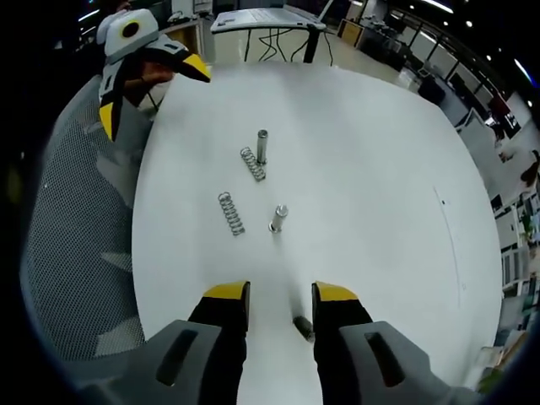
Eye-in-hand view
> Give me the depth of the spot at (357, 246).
0.218 m, roughly.
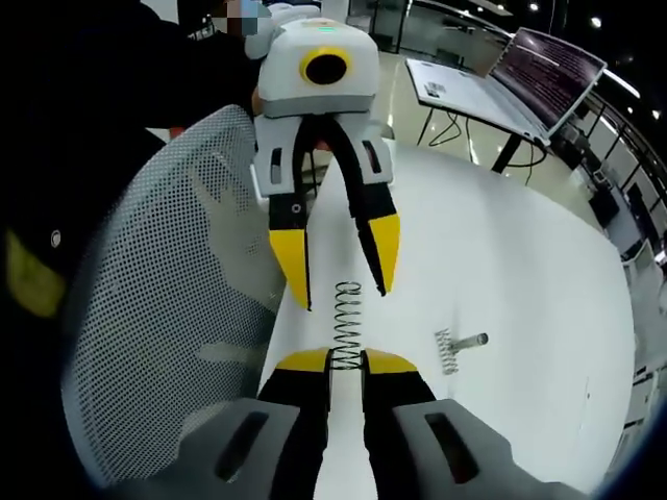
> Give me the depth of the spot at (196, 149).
0.144 m, roughly.
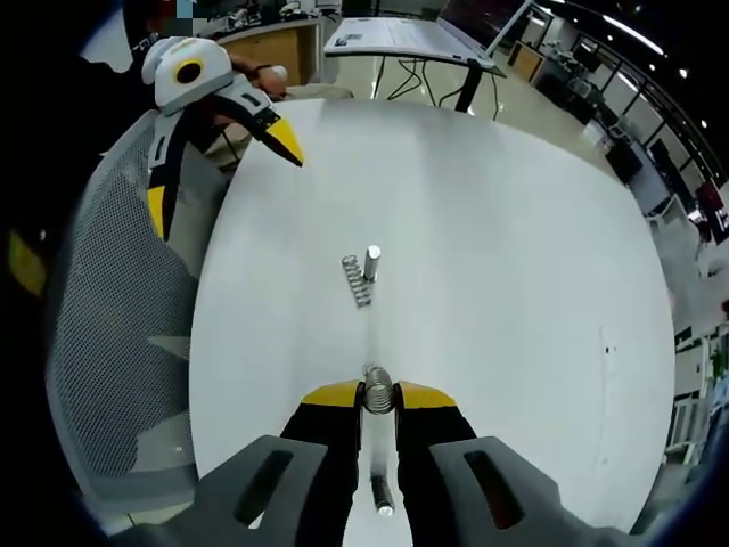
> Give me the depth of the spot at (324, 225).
0.269 m, roughly.
